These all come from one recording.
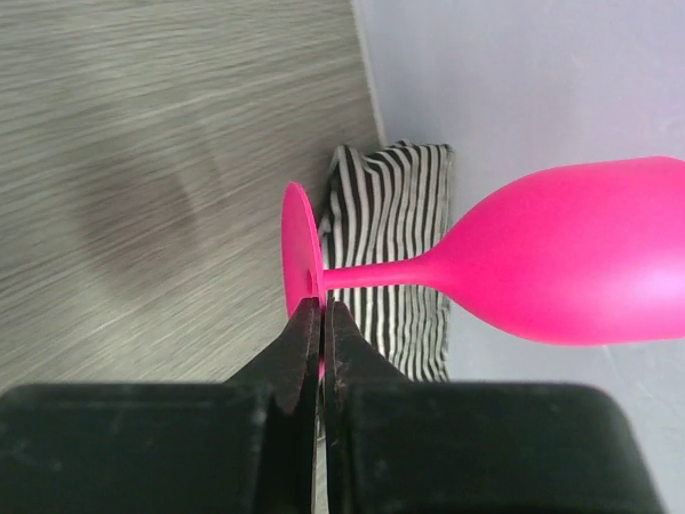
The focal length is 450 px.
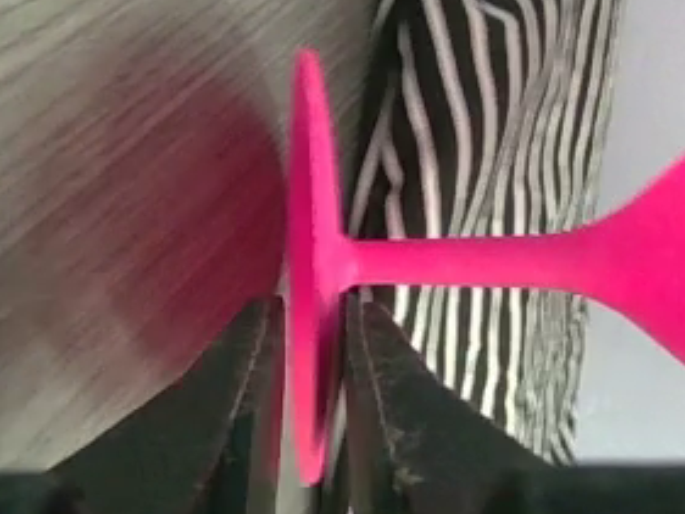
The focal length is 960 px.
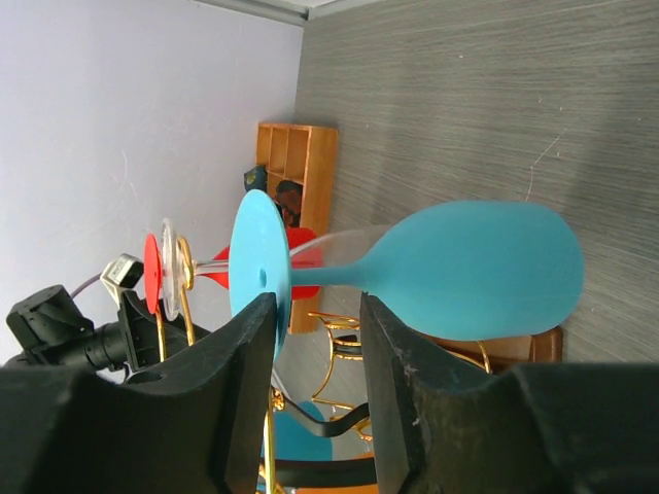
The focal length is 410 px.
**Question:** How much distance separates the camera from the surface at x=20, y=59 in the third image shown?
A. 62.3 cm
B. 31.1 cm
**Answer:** A.

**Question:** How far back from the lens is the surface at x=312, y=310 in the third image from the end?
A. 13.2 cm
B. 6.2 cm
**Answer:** A.

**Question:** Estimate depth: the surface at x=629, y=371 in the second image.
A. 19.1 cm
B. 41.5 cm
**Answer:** B.

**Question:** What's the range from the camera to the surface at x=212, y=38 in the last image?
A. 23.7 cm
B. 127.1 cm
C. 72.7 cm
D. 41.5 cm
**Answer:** C.

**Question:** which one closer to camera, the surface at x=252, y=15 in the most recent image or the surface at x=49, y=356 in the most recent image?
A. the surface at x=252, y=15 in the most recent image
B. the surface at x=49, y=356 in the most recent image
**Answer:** B.

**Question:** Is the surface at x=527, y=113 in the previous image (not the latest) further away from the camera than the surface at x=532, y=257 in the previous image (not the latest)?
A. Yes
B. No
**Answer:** A.

